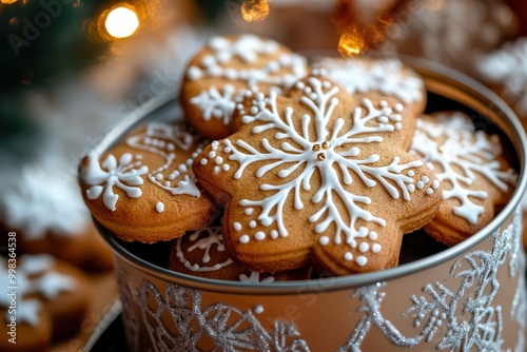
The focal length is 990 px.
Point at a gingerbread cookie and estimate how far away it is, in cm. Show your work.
Pixel: (318, 181)
Opposite edges: (200, 181), (436, 179)
Span in the image = √((436 - 200)² + (181 - 179)²) = 236 px
Physical span ≈ 8.0 cm
Distance from the camera = focal length · physical span / span in the image = 990 · 8.0 / 236 = 33.6 cm
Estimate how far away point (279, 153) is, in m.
0.342
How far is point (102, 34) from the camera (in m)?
0.493
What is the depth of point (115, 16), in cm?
50.1
